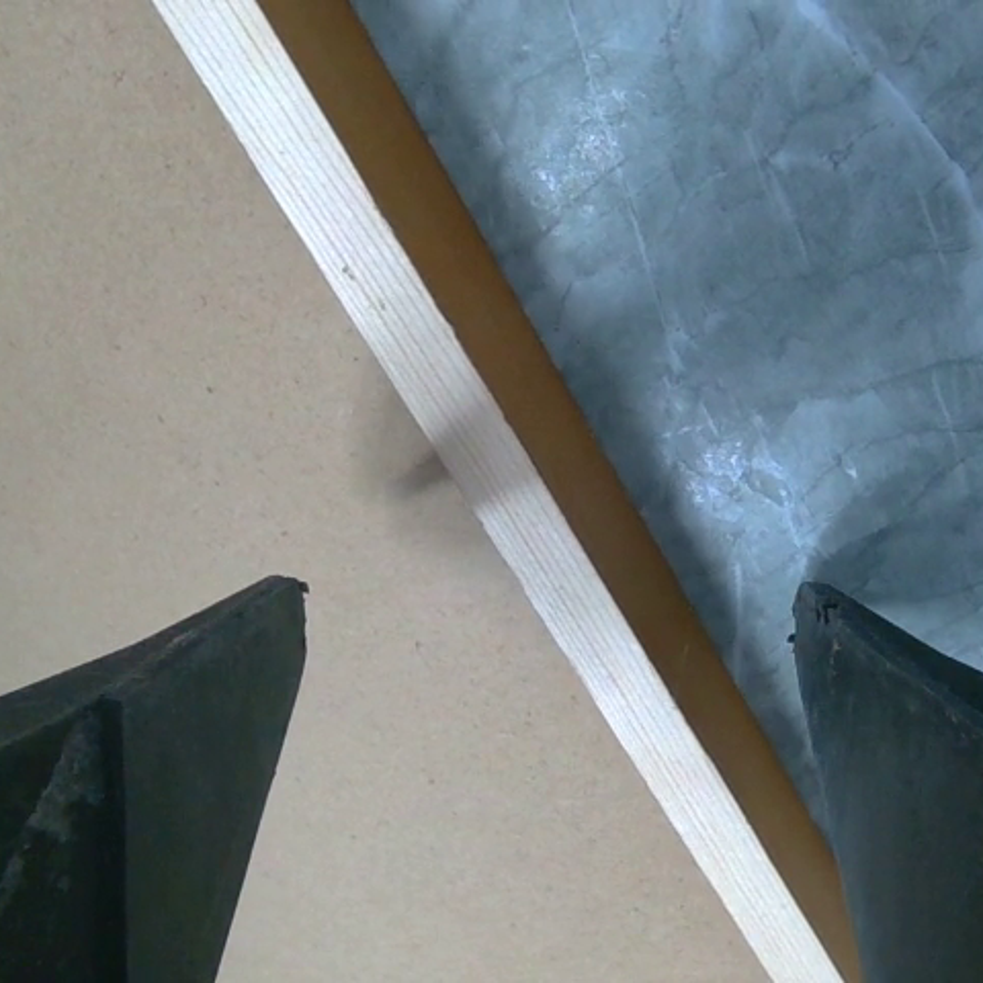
**Which way is the pale rail located at [412, 338] from the fingertips, left or right, and how far?**
2.0 cm left

**Is the pale rail located at [412, 338] beyond where the jaws end up after a 5.3 cm advance along their pointing direction?**
no

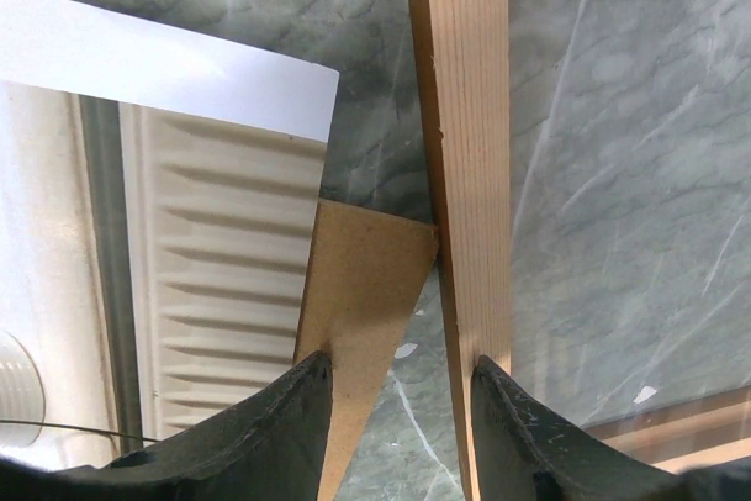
**Which way is the rail located at [471, 186] from the fingertips, left or right, and how far?**
1.7 cm right

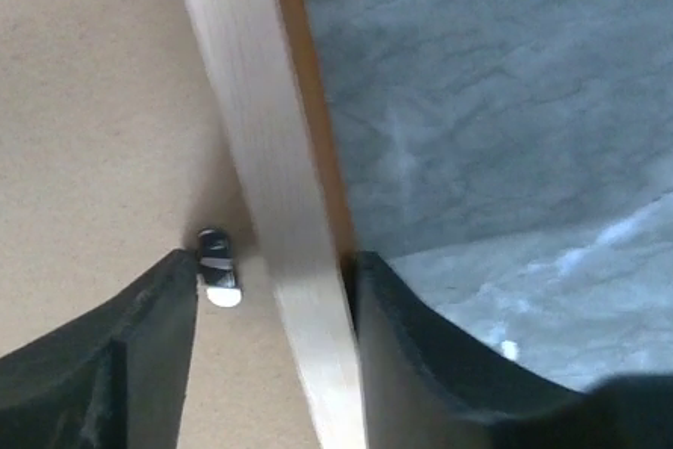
**Which way is the metal clip located at [215, 268] from the fingertips, left or right, and how far?**
1.4 cm left

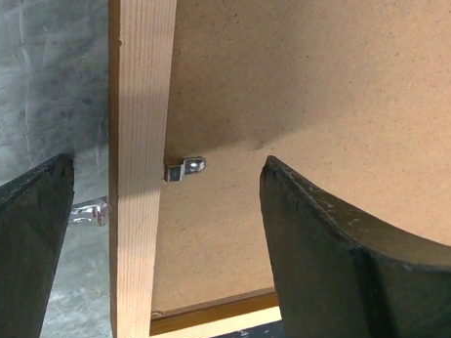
**Which way is the small metal clip located at [184, 166] from the fingertips, left or right, and how far?**
0.7 cm right

